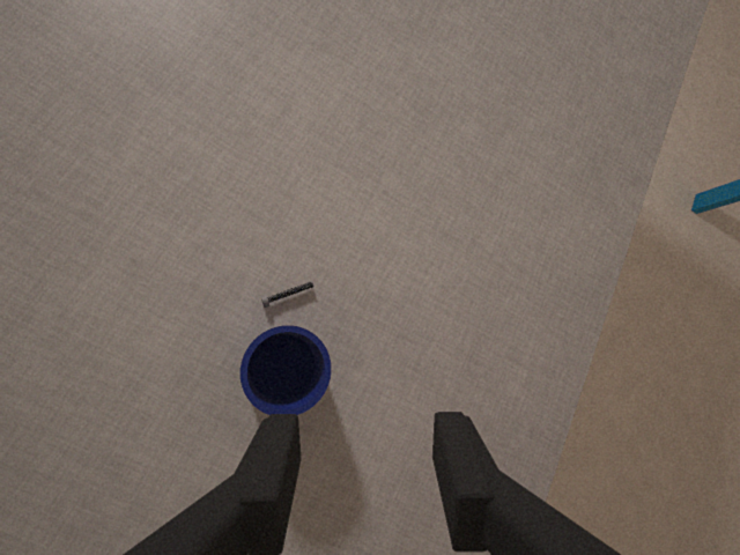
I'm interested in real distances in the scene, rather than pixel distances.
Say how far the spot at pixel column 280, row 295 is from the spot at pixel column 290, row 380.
Approximately 0.056 m
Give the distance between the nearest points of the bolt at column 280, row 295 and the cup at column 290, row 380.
Approximately 0.015 m
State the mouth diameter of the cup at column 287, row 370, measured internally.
Approximately 0.042 m
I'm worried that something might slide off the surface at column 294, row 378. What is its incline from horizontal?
Approximately 0°
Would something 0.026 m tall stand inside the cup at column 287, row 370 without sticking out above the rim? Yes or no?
Yes
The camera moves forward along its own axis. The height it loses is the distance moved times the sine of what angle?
Approximately 72°
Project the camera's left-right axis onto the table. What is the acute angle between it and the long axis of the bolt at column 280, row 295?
Approximately 23°
